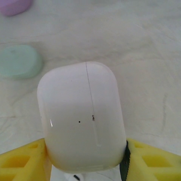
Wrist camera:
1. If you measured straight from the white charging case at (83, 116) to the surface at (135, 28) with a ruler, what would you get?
~165 mm
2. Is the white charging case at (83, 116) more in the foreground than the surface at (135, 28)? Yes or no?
yes
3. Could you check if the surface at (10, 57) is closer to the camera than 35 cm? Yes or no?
yes
